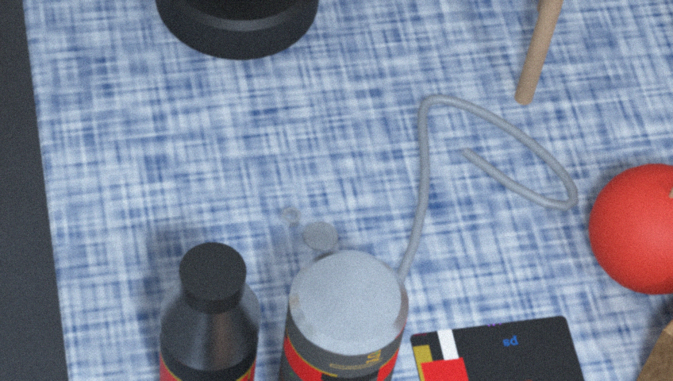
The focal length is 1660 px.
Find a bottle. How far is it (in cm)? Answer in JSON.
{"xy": [209, 319], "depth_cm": 74.4}
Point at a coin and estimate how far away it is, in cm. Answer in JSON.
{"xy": [321, 236], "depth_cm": 90.0}
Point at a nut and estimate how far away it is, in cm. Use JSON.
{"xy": [292, 212], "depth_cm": 90.6}
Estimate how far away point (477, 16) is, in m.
0.998
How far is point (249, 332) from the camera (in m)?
0.761
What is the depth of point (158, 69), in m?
0.954
